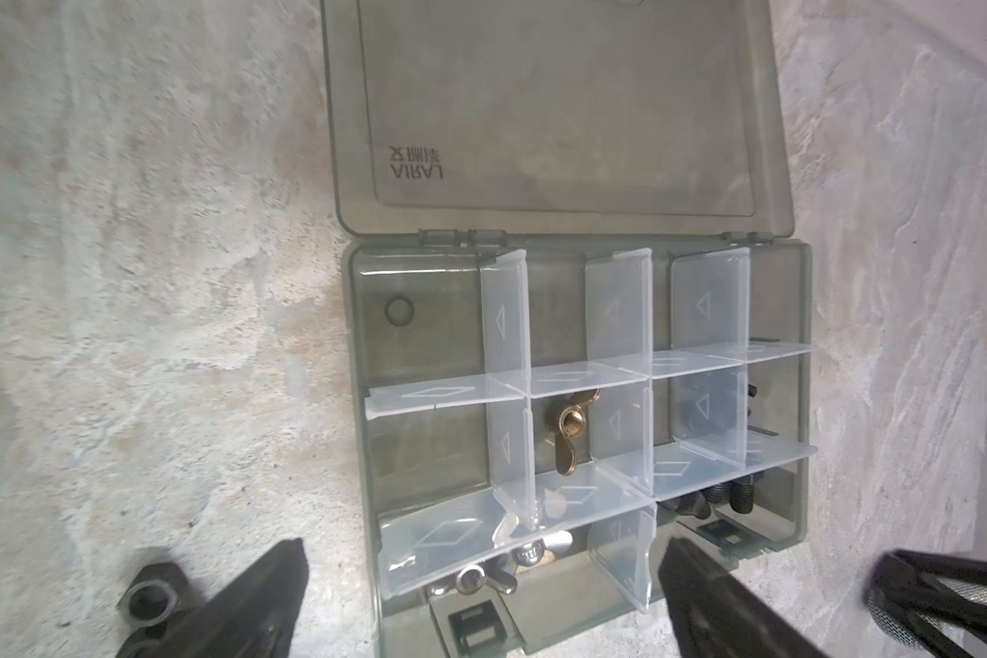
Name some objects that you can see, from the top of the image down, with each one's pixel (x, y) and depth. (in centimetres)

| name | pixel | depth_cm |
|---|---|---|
| brass wing nut | [567, 420] | 25.4 |
| clear plastic organizer box | [670, 423] | 28.9 |
| black cylindrical part | [718, 494] | 29.3 |
| black cylindrical part | [741, 497] | 29.9 |
| black cylindrical part | [158, 590] | 17.7 |

